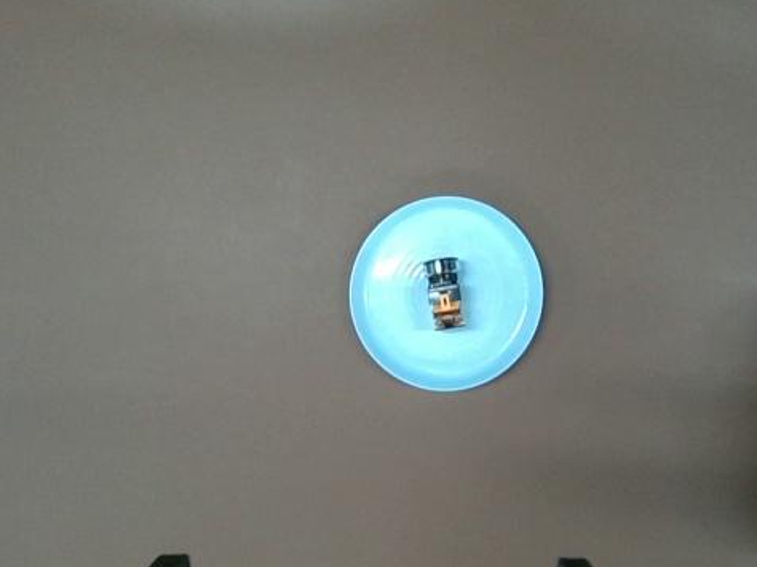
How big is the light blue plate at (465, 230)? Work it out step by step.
Real size: about 18.6 cm
Opposite edges: (446, 197), (446, 390)
Size in the image = 390 - 197 = 193 px
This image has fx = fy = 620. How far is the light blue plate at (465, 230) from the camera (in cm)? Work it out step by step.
Depth = focal length * real size / size in the image = 620 * 18.6 / 193 = 59.8 cm
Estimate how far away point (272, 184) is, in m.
0.622
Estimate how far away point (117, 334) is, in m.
0.653
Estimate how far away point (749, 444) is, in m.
0.591
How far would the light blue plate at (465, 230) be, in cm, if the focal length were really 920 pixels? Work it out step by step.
Depth = focal length * real size / size in the image = 920 * 18.6 / 193 = 88.7 cm
